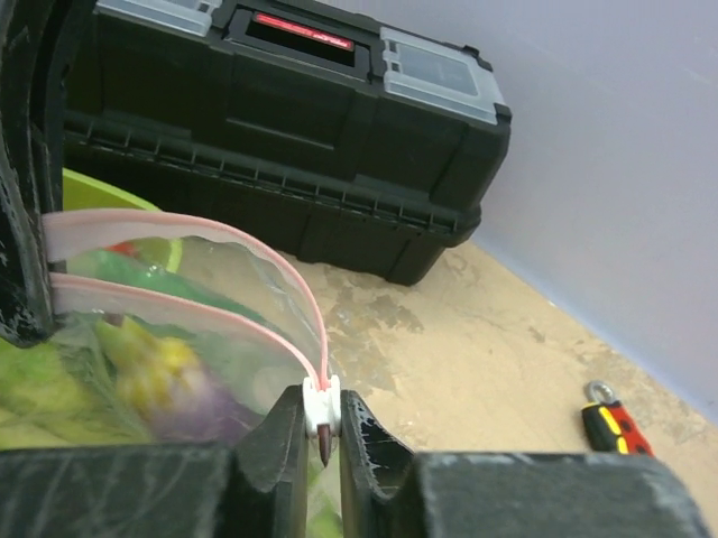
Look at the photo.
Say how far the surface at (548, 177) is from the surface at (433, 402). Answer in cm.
30.2
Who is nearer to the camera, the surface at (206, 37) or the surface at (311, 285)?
surface at (206, 37)
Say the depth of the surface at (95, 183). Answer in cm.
40.1
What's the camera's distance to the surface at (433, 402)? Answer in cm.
46.8
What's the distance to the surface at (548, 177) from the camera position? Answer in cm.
58.4
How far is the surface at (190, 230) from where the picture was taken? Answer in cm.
14.1
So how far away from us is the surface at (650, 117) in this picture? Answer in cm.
49.8
